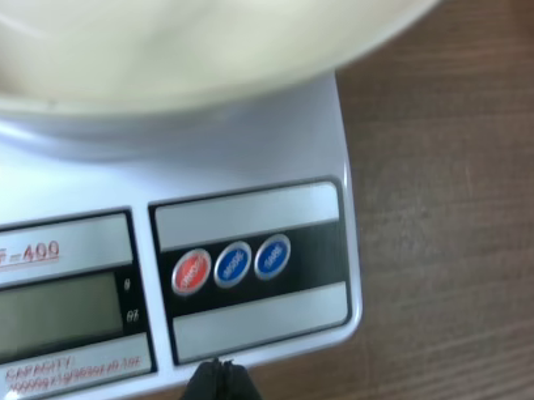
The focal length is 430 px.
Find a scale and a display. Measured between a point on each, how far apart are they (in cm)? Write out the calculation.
Scale: at (88, 263), depth ≈ 13.0 cm
Display: at (0, 324), depth ≈ 12.6 cm
Gap across the image ≈ 3.1 cm
Depth gap = 13.0 - 12.6 = 0.4 cm
Distance = √(gap across the image² + depth gap²) = √(3.1² + 0.4²) = 3.1 cm
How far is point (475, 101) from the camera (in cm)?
19.2
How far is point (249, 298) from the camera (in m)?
0.15
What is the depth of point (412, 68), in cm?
18.4
